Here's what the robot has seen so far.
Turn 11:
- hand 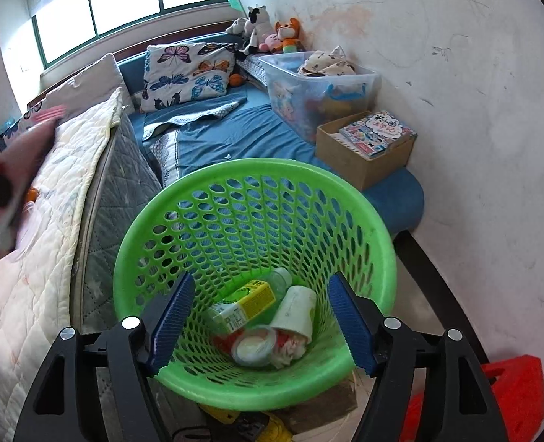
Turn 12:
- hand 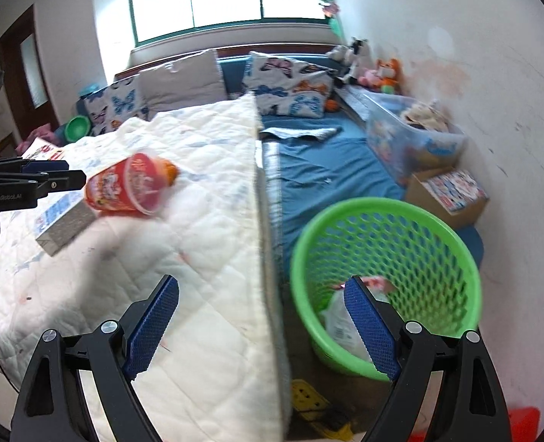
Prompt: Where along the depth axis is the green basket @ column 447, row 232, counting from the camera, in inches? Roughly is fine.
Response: ~11 inches

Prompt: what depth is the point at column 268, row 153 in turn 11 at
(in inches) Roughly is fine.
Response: ~29 inches

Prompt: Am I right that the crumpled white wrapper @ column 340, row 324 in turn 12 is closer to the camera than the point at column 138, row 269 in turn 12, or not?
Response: no

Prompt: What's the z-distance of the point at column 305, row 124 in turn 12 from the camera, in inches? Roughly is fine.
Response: ~47 inches

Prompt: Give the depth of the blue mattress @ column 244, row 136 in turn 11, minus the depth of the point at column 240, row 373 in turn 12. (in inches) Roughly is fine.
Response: 26 inches

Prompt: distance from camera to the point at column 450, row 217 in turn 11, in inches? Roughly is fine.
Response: ~23 inches

